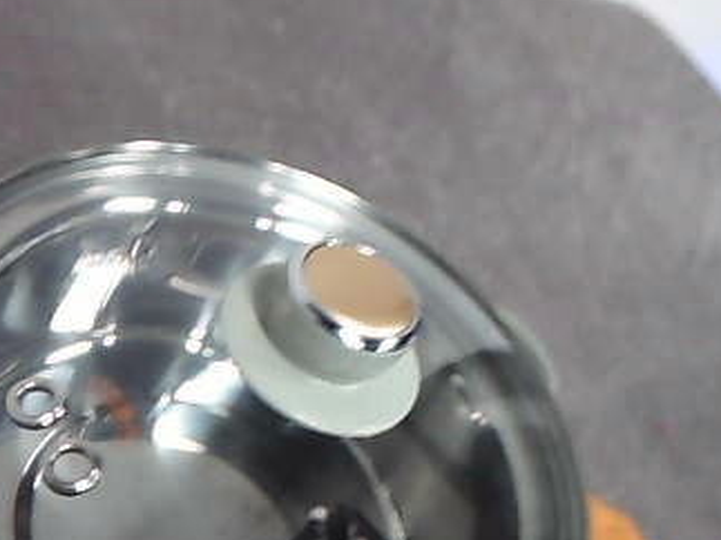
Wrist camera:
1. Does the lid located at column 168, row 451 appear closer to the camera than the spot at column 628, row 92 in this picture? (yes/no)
yes
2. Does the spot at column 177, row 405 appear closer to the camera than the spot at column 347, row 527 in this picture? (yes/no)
no
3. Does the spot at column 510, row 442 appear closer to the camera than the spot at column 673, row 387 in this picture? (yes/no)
yes
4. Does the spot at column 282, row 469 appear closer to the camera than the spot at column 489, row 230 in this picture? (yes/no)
yes
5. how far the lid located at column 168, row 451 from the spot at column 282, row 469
about 5.3 cm
